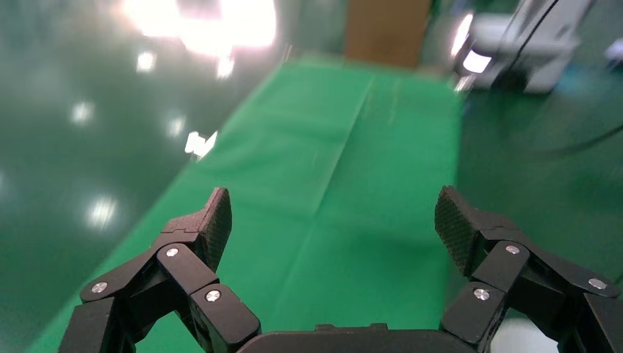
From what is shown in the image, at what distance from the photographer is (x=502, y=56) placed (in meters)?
2.39

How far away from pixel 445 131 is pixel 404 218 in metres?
0.34

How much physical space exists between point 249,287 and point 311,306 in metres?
0.12

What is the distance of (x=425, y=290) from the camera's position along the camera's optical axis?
578 millimetres

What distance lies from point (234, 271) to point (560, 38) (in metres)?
2.82

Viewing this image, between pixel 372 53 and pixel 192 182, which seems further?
pixel 372 53

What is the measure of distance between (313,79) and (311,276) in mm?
670

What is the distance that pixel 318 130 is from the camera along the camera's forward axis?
871 millimetres

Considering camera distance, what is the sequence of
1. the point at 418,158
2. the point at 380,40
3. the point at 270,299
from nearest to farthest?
the point at 270,299 → the point at 418,158 → the point at 380,40

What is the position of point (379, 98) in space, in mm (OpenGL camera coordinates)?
(206, 250, -979)

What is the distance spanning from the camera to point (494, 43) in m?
2.35

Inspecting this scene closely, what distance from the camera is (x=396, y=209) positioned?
0.70m

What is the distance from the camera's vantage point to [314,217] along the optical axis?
0.68 m

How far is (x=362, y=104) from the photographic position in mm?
954

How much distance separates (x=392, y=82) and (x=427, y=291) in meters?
0.70

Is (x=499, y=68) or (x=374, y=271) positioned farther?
(x=499, y=68)

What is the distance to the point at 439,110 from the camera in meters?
0.95

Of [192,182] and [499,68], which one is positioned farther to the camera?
[499,68]

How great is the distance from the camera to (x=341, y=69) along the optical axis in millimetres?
1082

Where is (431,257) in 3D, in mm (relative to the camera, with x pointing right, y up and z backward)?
(232, -149, -621)

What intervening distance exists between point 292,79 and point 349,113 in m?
0.24

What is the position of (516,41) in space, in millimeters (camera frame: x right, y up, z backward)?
(1491, 1013, -2309)

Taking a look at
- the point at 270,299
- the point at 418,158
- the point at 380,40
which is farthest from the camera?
the point at 380,40
